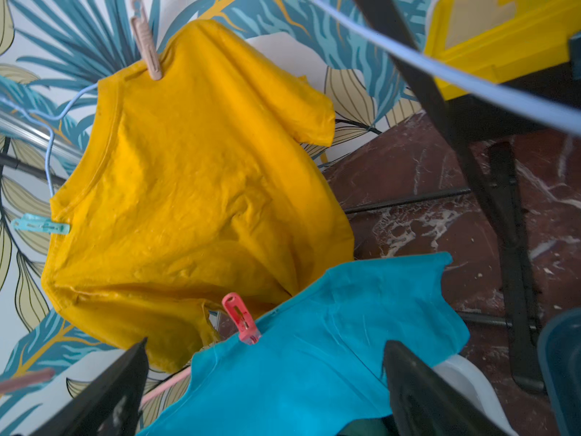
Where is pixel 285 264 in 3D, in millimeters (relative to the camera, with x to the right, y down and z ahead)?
(-13, 89, 506)

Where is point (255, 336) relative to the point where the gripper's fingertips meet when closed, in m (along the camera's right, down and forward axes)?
(-0.019, 0.039, 0.100)

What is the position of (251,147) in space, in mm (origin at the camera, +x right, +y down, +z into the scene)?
(-66, -107, 392)

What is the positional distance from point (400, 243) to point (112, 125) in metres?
0.49

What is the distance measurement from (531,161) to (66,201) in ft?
2.12

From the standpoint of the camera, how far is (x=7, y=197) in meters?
0.54

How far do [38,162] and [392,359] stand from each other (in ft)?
3.06

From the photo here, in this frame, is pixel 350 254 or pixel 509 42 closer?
pixel 509 42

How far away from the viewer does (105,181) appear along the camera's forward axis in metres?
0.29

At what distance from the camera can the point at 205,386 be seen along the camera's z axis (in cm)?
20.6

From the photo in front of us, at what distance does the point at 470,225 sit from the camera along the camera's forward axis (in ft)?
1.36

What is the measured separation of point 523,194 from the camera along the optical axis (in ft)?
1.27

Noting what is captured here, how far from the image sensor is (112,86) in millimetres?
263

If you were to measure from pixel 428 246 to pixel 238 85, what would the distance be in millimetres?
390

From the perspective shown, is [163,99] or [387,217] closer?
[163,99]

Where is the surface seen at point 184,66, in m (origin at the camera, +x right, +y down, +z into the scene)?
(-0.136, -0.180, 0.296)

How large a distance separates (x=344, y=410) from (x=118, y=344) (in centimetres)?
34.0

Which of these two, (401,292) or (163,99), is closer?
(401,292)

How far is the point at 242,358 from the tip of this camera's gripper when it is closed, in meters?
0.14

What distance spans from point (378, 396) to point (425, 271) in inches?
4.97

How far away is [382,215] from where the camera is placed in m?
0.53

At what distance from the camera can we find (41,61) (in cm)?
49.4

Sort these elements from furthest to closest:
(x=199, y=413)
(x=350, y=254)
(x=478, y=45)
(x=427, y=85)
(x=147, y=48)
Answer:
(x=350, y=254)
(x=478, y=45)
(x=147, y=48)
(x=199, y=413)
(x=427, y=85)

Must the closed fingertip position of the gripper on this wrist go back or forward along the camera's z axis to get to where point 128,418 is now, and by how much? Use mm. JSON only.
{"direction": "back", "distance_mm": 17}

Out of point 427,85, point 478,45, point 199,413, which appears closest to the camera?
point 427,85

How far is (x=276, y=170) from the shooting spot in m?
0.43

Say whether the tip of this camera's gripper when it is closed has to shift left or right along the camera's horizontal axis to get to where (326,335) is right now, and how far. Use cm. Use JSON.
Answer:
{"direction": "right", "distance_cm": 4.1}
